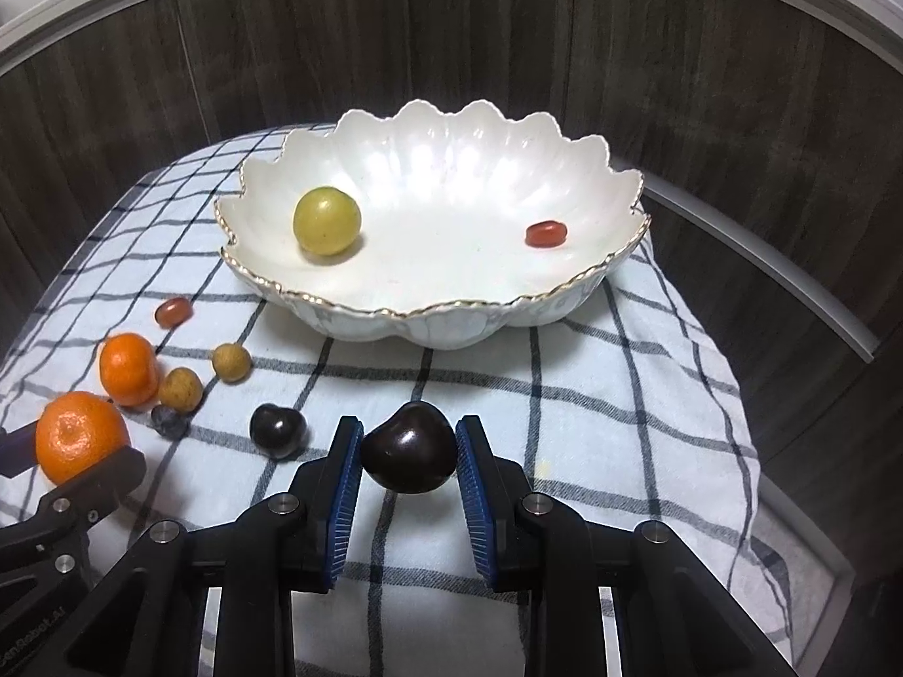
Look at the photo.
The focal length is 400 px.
Input: In the picture, if the smooth yellow-green fruit at (327, 219) slid a little to the left, would the sideways gap between the smooth yellow-green fruit at (327, 219) and the small red tomato at (546, 234) widen?
Output: yes
Input: Switching this landscape shot to portrait by rotating it 90 degrees to the right, is the smooth yellow-green fruit at (327, 219) above or below the small red tomato at (546, 234)?
Output: above
